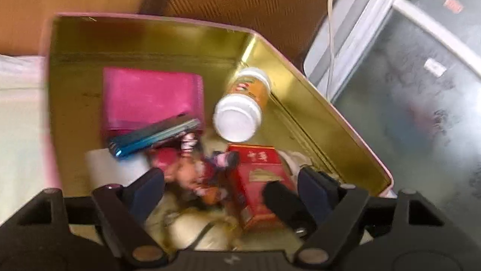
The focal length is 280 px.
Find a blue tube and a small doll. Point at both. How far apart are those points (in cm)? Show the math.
Blue tube: pixel (154, 138), depth ≈ 22.2 cm
Small doll: pixel (195, 166), depth ≈ 22.5 cm
Difference across the image ≈ 4.1 cm
Depth difference = 22.5 - 22.2 = 0.3 cm
Total distance = √(difference across the image² + depth difference²) = √(4.1² + 0.3²) = 4.1 cm
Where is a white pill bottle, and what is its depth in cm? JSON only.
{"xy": [242, 106], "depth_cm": 29.1}
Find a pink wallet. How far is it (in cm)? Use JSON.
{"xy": [150, 95], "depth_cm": 25.4}
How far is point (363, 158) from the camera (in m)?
0.297
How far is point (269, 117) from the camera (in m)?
0.392
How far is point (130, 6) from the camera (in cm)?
32.5
